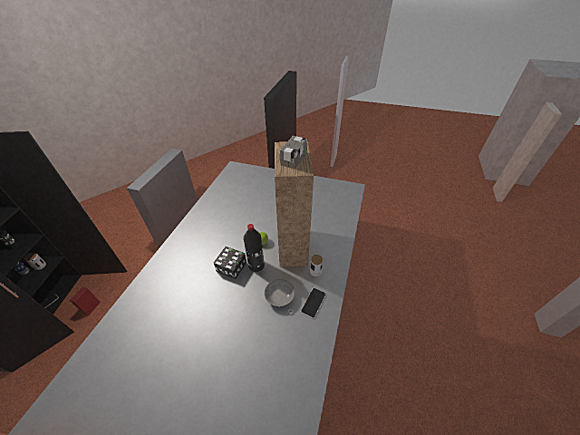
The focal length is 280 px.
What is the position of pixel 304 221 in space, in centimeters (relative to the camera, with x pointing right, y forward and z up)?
(6.5, 131.2, -1.9)

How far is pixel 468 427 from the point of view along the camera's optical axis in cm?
171.9

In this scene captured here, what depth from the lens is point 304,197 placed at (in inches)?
47.58

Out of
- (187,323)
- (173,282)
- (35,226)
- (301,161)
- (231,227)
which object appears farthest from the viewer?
(35,226)

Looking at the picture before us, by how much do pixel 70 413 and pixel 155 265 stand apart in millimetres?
693

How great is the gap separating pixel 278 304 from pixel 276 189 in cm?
57.6

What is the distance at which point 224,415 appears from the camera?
1.069 meters

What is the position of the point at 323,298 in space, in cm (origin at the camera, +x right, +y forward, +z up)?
(16.4, 140.4, -40.1)

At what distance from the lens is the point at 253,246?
4.520 feet

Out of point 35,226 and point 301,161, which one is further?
point 35,226

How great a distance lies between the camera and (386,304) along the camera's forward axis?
90.37 inches

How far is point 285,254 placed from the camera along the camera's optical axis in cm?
147.7

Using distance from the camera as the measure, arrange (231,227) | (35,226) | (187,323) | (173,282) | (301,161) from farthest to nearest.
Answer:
(35,226), (231,227), (173,282), (187,323), (301,161)

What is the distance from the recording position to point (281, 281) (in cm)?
145.1

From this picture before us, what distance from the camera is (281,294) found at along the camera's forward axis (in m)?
1.428

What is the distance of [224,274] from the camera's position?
59.44 inches

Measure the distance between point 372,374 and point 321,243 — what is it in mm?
1027

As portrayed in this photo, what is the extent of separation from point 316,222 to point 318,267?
1.359 ft

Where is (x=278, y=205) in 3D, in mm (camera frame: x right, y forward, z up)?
(-49, 1235, 53)

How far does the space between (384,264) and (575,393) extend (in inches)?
56.37

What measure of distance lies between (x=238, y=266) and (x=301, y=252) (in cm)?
33.7

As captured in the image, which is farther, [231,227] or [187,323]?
[231,227]

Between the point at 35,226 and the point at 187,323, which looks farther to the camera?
the point at 35,226
